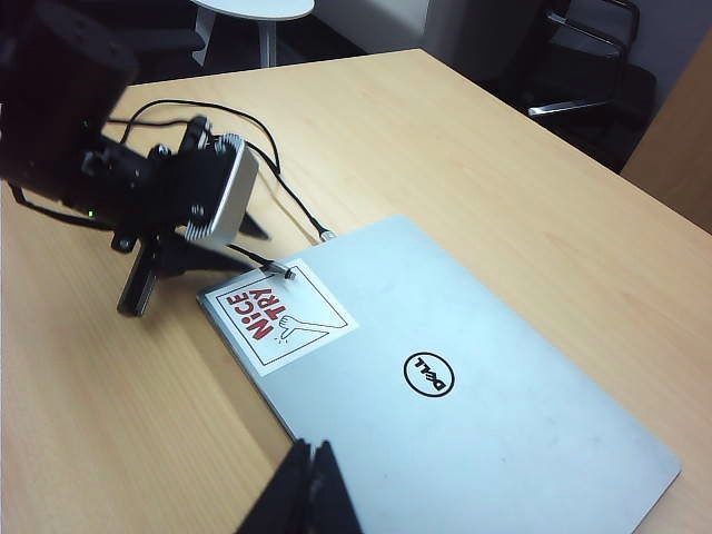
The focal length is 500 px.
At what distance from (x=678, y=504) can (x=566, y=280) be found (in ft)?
0.745

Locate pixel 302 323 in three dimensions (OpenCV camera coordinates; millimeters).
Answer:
(-48, 46, 403)

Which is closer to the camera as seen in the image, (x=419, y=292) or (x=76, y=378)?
(x=76, y=378)

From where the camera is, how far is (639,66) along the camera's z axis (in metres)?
2.156

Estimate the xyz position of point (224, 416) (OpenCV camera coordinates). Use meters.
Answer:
(-0.097, 0.106, 0.357)

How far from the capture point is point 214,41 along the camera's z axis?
224.4cm

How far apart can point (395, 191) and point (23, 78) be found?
0.384 m

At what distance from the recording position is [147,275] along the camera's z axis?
37.7 cm

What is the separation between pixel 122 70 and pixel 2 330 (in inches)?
8.43

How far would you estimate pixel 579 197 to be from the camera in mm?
660

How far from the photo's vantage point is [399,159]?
0.648m

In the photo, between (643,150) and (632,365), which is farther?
(643,150)

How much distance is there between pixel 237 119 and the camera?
2.113 ft

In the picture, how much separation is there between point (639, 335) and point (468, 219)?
20.8 cm

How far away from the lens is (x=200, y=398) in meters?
0.363

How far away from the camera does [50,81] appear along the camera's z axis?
11.50 inches

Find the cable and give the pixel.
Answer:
(277,171)

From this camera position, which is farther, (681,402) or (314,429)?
(681,402)
